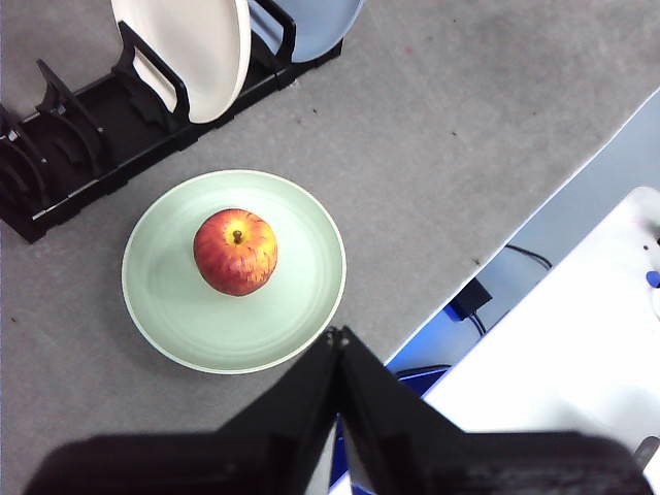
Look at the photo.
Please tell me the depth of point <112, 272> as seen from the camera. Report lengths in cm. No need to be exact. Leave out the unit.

44

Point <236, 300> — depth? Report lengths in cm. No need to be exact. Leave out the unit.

44

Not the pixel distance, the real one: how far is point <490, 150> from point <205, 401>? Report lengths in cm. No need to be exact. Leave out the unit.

41

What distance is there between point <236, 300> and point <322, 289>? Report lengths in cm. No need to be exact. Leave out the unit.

8

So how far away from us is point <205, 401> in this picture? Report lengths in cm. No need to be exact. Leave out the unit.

41

